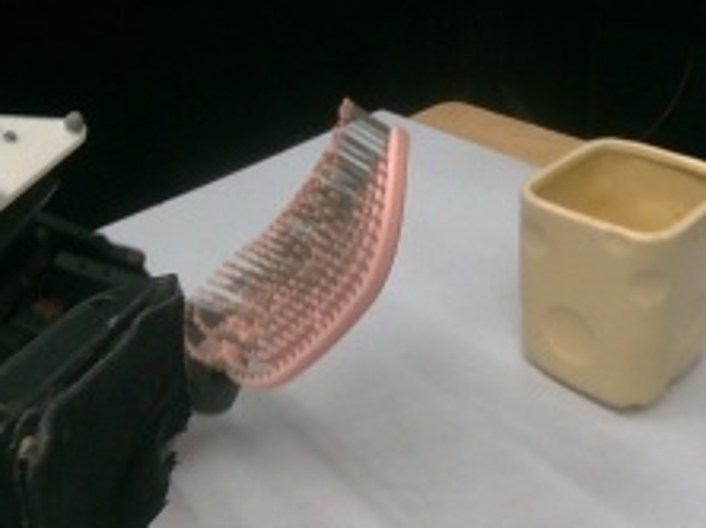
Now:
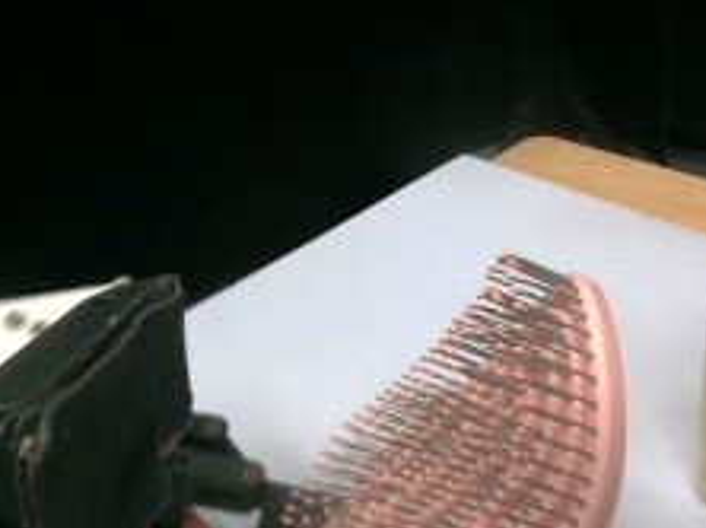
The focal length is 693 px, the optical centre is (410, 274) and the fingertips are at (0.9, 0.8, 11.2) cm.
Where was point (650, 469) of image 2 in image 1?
[492, 343]
